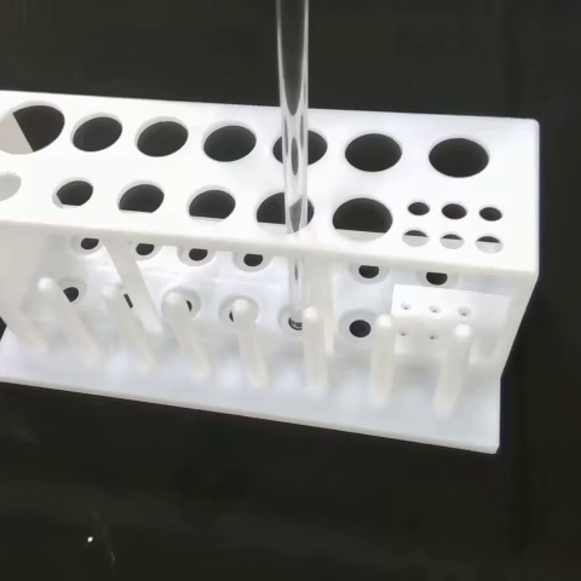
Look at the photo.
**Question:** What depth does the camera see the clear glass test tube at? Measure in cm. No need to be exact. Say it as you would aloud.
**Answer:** Twenty-two centimetres

